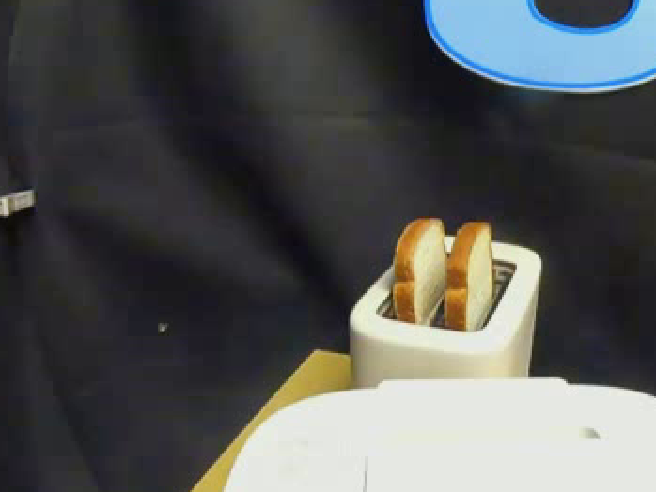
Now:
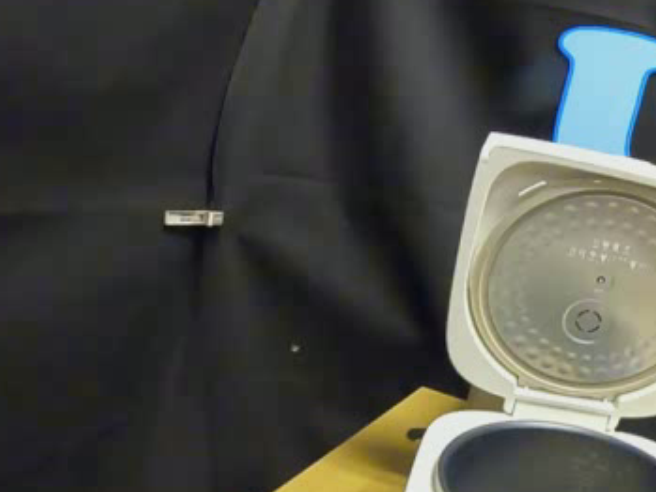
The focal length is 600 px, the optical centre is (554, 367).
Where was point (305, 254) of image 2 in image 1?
[139, 213]
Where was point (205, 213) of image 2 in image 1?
[10, 198]
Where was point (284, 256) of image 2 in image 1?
[118, 221]
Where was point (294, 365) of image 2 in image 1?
[165, 346]
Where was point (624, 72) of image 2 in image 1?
out of view
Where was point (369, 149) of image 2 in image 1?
[188, 62]
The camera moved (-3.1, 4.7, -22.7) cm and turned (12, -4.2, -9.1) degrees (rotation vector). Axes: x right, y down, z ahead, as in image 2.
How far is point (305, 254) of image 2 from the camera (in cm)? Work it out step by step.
Same point in image 1: (139, 213)
Lens distortion: too large to triangulate
Estimated depth ≈ 86.9 cm
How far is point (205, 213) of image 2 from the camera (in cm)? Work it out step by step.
Same point in image 1: (10, 198)
Lens distortion: too large to triangulate
Estimated depth ≈ 78.4 cm
